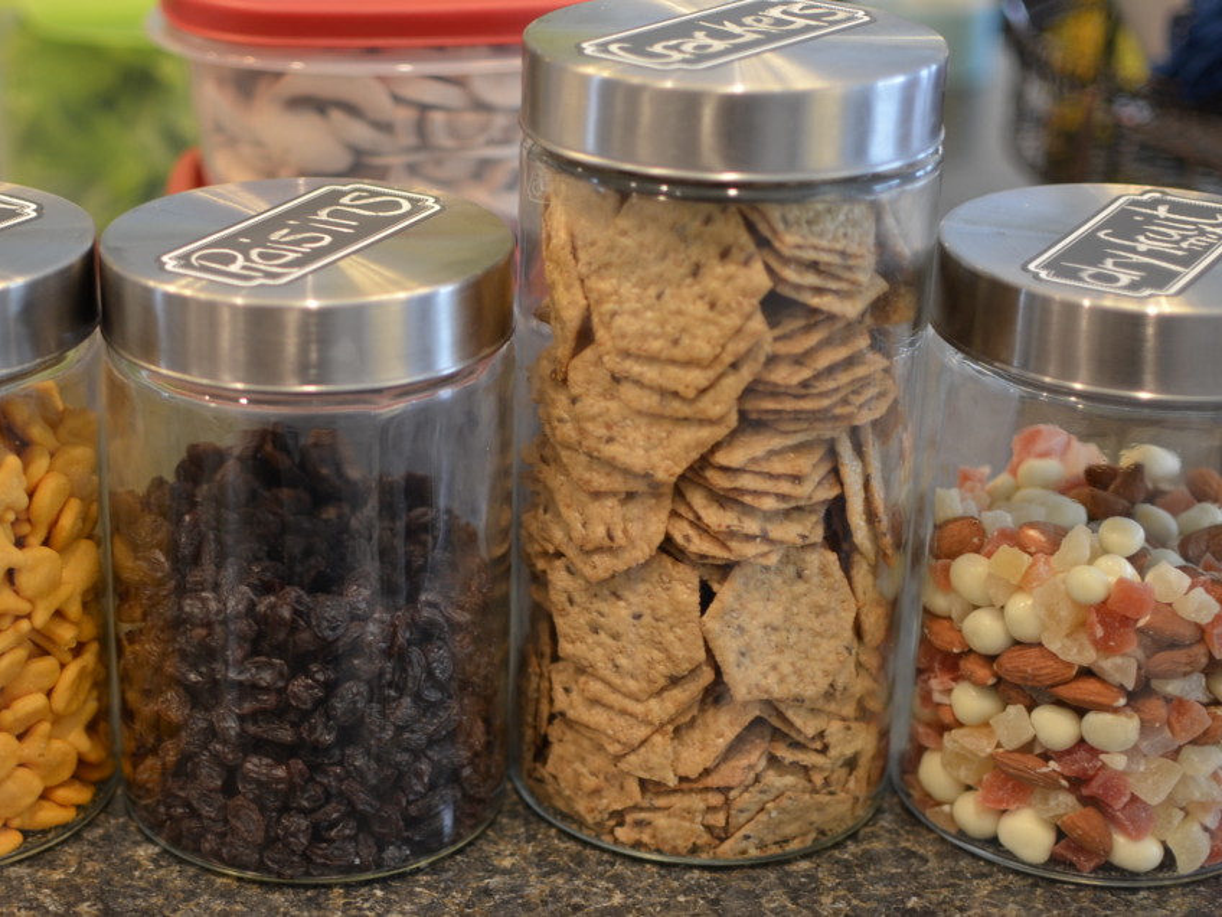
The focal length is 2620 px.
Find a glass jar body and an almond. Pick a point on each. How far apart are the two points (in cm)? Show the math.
Glass jar body: pixel (714, 502), depth ≈ 64.7 cm
Almond: pixel (1033, 666), depth ≈ 66.1 cm
Offset in the image plane ≈ 9.2 cm
Depth offset = 66.1 - 64.7 = 1.4 cm
Distance = sqrt(offset in the image plane^2 + depth offset^2) = sqrt(9.2^2 + 1.4^2) = 9.3 cm
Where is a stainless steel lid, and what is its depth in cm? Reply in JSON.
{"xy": [307, 286], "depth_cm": 62.5}
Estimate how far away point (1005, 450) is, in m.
0.692
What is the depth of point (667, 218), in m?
0.627
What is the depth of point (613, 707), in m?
0.676
